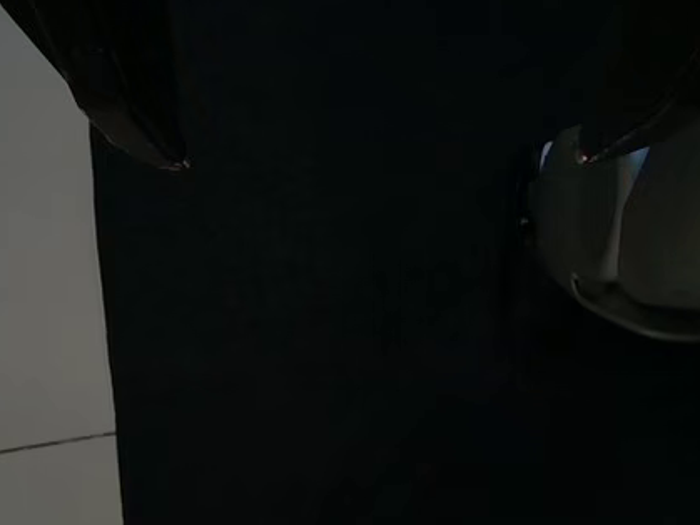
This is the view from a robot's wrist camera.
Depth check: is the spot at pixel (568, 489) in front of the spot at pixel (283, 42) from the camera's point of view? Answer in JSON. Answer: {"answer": true}
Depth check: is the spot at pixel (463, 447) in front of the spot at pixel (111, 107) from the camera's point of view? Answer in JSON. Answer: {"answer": false}
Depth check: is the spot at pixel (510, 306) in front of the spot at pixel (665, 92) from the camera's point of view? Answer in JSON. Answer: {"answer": false}
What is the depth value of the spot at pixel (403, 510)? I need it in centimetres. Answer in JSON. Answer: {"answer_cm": 47.1}
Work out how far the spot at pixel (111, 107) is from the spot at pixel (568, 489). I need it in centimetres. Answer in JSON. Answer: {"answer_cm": 44.9}
